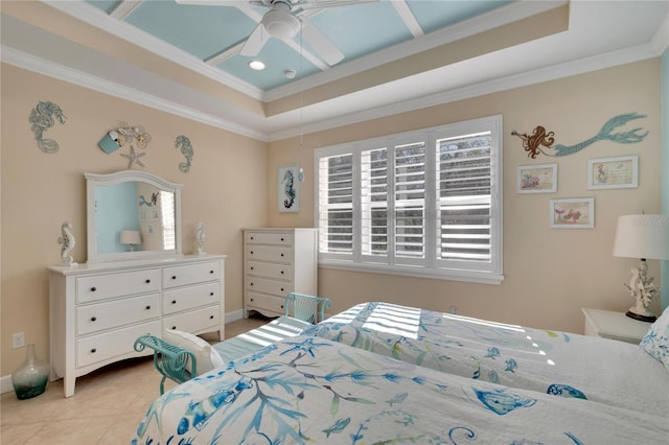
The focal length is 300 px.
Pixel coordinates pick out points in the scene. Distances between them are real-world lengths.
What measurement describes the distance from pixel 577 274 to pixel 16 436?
4226 mm

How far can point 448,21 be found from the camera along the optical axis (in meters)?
2.42

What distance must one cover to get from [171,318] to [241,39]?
271 cm

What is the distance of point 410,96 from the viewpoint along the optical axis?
3.22m

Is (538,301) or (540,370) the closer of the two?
(540,370)

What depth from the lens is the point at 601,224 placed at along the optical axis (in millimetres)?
2430

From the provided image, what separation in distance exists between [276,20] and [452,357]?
203 centimetres

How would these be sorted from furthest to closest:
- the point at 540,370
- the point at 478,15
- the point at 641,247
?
1. the point at 478,15
2. the point at 641,247
3. the point at 540,370

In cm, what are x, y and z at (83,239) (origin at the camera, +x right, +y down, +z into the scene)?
(-234, 16, 277)

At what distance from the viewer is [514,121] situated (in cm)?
277

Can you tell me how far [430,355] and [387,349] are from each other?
0.73 feet

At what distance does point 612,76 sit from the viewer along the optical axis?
94.3 inches

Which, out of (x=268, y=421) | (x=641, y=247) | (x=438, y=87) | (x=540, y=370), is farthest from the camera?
(x=438, y=87)

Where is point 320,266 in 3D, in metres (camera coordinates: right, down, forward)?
(-0.19, 0.60, 4.05)

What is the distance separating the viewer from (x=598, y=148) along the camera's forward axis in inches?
96.0

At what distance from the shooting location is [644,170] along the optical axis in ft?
7.50

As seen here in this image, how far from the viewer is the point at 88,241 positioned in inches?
109

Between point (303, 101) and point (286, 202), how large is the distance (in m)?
1.49

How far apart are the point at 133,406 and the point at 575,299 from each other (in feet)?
11.9

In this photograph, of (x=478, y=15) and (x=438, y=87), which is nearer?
(x=478, y=15)

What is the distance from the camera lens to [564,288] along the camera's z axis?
257cm

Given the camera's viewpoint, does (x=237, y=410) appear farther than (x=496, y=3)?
No

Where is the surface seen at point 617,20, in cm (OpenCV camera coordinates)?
(189, -135, 199)
